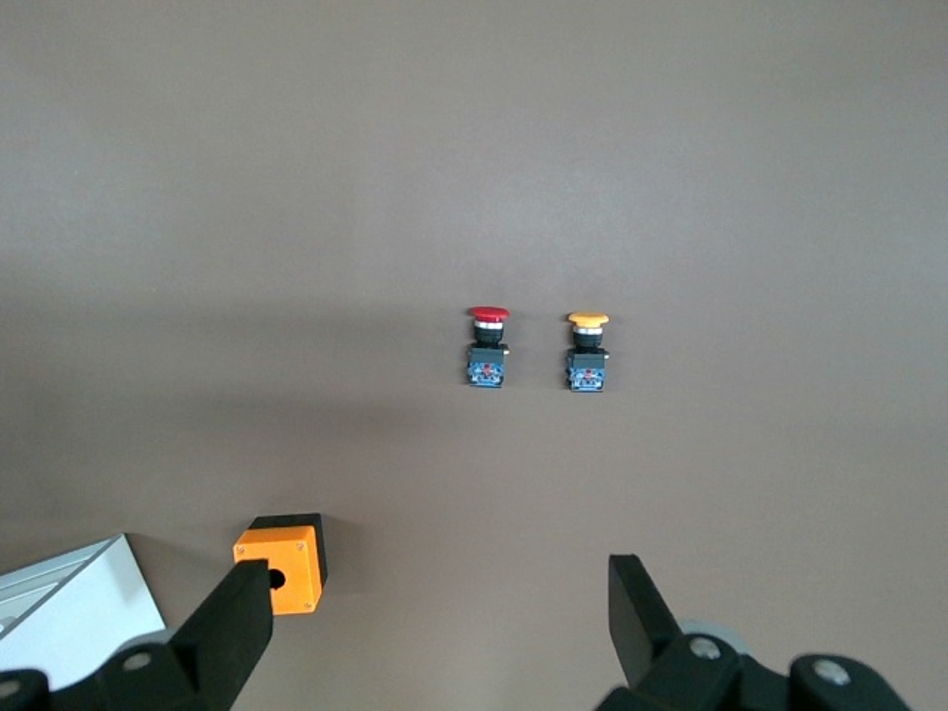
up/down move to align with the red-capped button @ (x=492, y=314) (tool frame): 5.5 cm up.
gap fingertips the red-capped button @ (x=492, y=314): 40.6 cm.
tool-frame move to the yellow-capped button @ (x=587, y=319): 12.2 cm right; 5.1 cm up; 40.6 cm forward.
